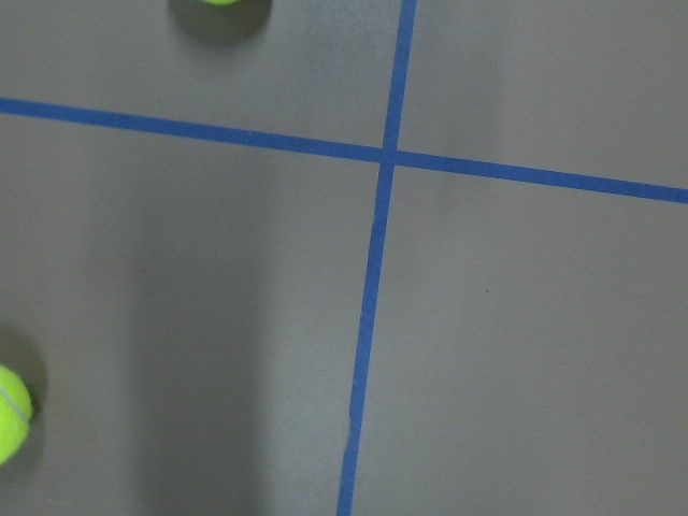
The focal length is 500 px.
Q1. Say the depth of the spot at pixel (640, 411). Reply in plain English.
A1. The camera is 36.0cm from the spot at pixel (640, 411).

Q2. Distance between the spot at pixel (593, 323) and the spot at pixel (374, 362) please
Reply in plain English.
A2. That's roughly 16.0cm.

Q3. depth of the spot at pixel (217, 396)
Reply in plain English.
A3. I'd estimate 34.7cm.

